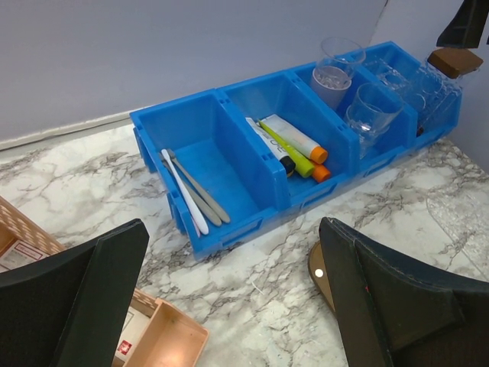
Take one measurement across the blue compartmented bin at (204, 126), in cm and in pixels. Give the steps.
Physical size ≈ 25.2 cm
Edges: (275, 73), (326, 197)
Apparent size = sqrt((326 - 275)^2 + (197 - 73)^2) = 134 px
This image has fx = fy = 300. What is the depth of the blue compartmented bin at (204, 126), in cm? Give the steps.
Distance from the camera = focal length * physical size / apparent size = 300 * 25.2 / 134 = 56.4 cm
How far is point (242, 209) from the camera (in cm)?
51.6
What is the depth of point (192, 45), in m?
0.586
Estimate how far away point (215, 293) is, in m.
0.438
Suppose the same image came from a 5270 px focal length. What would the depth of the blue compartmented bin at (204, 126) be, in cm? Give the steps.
Distance from the camera = focal length * physical size / apparent size = 5270 * 25.2 / 134 = 991.1 cm
